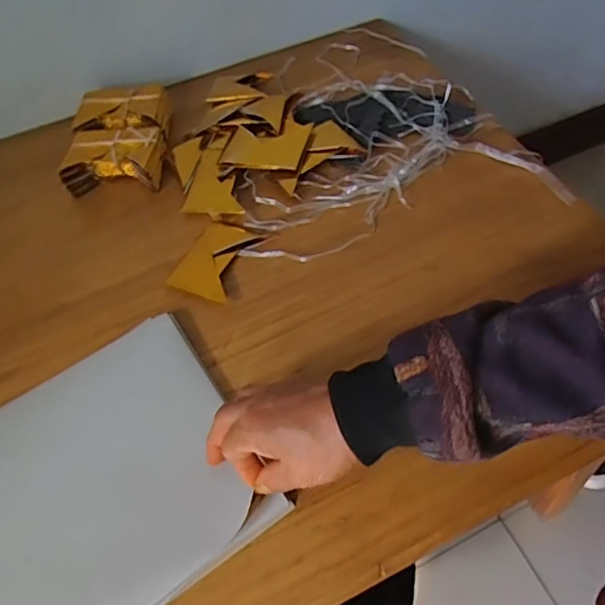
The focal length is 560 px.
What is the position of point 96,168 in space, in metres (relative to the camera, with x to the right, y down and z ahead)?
(-0.228, -0.151, 0.643)

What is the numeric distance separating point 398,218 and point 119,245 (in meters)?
0.297

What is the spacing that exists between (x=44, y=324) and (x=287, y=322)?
0.237 meters

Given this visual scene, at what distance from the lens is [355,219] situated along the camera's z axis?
1.894ft

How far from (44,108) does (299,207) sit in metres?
0.433

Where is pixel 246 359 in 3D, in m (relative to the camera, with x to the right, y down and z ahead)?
(-0.047, 0.050, 0.501)

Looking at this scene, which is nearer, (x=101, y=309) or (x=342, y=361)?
(x=342, y=361)

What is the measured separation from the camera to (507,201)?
564mm

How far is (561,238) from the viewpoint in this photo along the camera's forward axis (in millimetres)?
522

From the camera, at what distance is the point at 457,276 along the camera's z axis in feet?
1.692

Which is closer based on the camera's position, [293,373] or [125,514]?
[125,514]

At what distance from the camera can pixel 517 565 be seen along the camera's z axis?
78.4cm

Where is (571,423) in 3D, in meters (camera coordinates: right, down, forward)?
(0.158, 0.070, 0.316)

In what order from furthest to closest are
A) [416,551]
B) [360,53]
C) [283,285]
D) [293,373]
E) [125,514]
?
[360,53]
[283,285]
[293,373]
[125,514]
[416,551]

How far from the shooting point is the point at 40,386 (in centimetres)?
50.5

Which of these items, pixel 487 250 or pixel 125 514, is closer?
pixel 125 514

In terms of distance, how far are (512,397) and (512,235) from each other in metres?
0.268

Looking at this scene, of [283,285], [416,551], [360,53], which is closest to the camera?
[416,551]

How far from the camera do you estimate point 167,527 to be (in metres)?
0.417

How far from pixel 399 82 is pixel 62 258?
0.426 metres

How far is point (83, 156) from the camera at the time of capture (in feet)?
2.094

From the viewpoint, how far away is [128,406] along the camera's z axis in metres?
0.479

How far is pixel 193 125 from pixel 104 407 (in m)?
0.372
